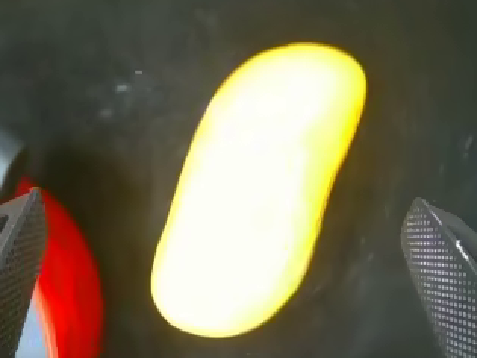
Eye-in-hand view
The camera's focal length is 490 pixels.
Operator: Could you tell me the width of the ridged orange-and-white bread roll near (273, 138)?
1: 0.10 metres
2: 0.05 metres
Robot: 2
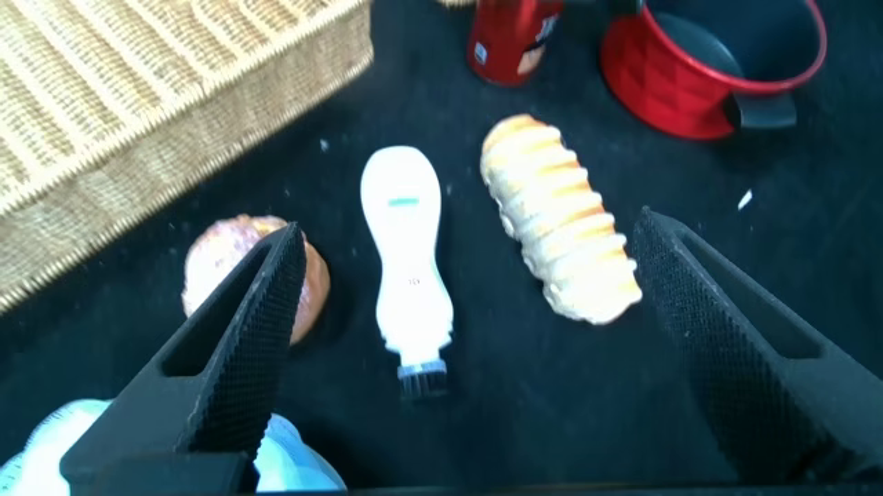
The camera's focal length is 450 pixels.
Operator: Could you tell me the width of the long striped bread roll near (556, 219)?
1: 0.02 metres
2: 0.03 metres
3: 0.06 metres
4: 0.01 metres
Robot: 3
